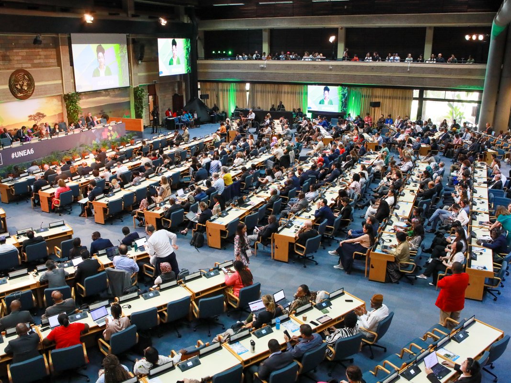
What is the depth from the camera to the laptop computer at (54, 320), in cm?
702.0
